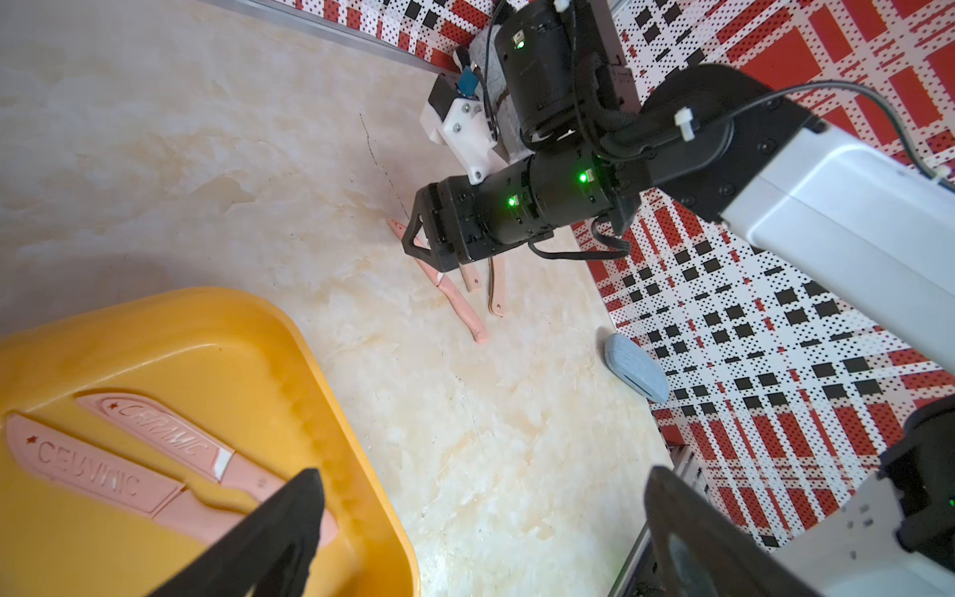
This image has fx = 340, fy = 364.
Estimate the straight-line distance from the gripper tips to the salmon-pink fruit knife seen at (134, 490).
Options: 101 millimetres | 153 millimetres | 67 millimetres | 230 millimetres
230 millimetres
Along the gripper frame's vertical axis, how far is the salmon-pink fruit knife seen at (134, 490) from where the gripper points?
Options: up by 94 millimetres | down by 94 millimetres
down by 94 millimetres
